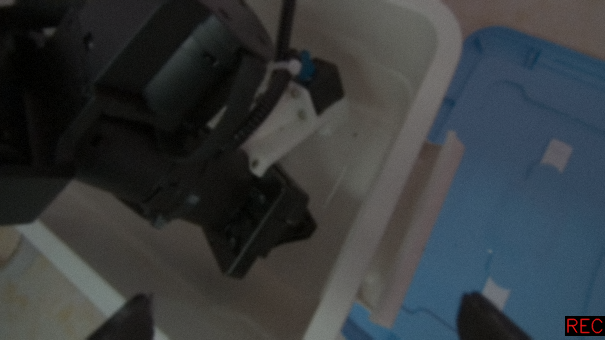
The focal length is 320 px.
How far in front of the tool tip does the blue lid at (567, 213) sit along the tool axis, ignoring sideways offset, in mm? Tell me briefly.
Estimated 160 millimeters.
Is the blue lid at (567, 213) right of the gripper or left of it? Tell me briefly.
Right, that's it.
